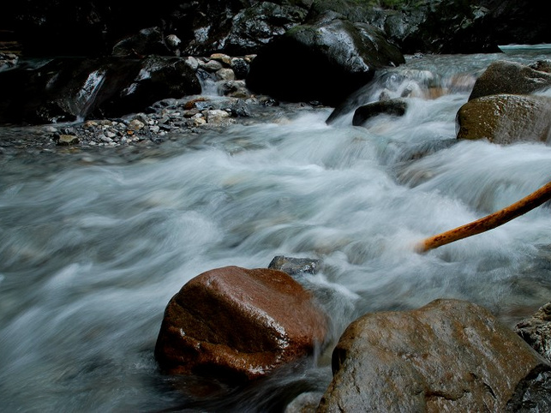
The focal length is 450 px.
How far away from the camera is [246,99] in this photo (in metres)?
10.5

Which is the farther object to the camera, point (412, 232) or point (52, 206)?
point (52, 206)

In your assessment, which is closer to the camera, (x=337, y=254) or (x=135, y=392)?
(x=135, y=392)

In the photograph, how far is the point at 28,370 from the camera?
2955 mm

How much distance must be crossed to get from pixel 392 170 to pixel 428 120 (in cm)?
226

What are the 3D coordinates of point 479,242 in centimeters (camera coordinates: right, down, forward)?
(172, 31, 378)

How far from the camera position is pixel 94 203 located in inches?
228

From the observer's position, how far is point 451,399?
1.74m

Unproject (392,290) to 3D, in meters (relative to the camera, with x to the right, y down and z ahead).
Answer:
(0.88, 0.64, 3.40)

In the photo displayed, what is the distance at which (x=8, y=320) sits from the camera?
11.7 feet

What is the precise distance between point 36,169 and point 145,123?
8.05ft

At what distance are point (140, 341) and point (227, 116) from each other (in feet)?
22.1

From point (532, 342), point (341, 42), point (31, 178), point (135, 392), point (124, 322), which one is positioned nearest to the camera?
point (532, 342)

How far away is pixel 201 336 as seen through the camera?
2543mm

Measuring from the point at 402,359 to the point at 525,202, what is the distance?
1.39 m

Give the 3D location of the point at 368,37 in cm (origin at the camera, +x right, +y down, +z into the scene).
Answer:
(222, -402, 1066)

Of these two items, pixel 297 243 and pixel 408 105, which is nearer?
pixel 297 243

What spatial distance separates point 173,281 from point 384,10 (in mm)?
17242

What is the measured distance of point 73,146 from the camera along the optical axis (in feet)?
25.8

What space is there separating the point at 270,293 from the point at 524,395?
1.46 meters

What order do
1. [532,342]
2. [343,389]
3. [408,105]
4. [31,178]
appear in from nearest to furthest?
[343,389] → [532,342] → [31,178] → [408,105]

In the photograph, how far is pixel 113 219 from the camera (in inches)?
209

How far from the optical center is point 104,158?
732 centimetres
